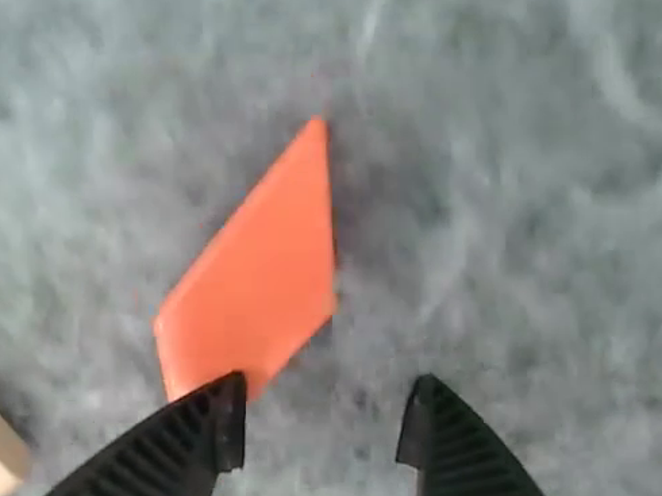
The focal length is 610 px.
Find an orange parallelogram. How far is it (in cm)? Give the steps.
Pixel: (254, 296)
Edge pixels: (217, 235), (323, 322)
Span in the image = √((323 - 217)² + (322 - 235)²) = 137 px
True span ≈ 2.6 cm
Depth = focal length × true span / span in the image = 610 × 2.6 / 137 = 11.6 cm
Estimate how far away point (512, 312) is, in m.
0.117
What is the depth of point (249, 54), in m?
0.103
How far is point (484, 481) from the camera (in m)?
0.094
